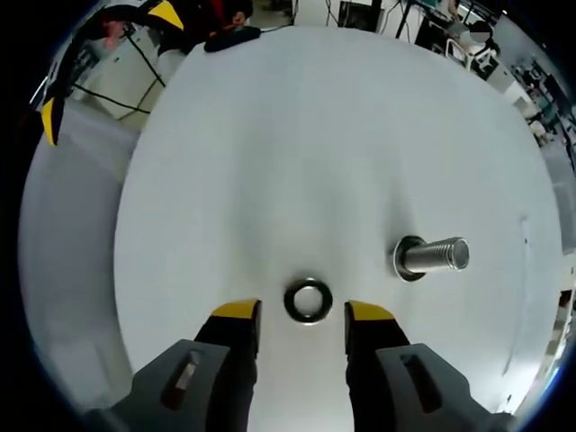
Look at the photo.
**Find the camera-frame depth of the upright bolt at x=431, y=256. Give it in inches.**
3.5in

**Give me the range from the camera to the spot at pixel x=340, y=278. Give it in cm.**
13.2cm

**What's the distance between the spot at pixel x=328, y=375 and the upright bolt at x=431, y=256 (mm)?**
117mm

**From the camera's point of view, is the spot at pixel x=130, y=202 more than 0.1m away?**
yes

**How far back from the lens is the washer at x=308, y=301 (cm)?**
12.8cm

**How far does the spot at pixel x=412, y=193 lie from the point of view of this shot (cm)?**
14.6cm

